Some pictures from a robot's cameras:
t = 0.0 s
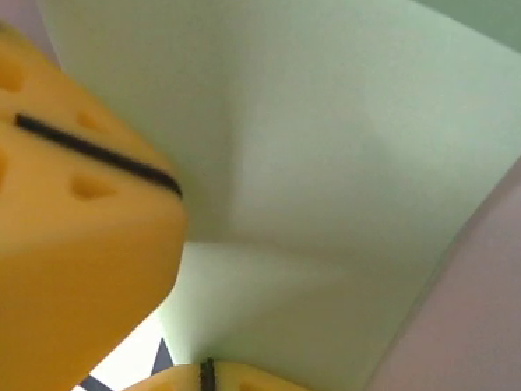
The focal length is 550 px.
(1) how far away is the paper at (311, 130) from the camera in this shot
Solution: 75 mm
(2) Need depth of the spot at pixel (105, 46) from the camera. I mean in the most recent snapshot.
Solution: 85 mm
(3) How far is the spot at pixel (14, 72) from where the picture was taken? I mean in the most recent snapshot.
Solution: 67 mm
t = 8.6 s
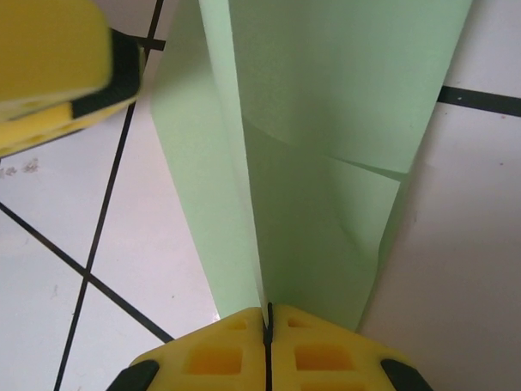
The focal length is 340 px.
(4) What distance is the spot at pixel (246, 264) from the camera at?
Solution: 107 mm
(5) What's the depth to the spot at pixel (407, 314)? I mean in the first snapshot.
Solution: 79 mm
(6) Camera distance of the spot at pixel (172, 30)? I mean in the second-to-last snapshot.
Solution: 79 mm
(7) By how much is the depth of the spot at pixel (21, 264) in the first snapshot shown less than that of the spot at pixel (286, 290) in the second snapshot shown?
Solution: 49 mm
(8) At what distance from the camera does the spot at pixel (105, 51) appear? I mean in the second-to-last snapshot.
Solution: 85 mm
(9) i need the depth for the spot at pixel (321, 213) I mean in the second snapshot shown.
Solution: 91 mm
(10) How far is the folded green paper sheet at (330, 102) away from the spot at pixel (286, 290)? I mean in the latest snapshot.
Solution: 52 mm
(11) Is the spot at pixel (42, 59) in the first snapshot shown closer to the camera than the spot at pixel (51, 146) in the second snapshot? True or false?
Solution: True
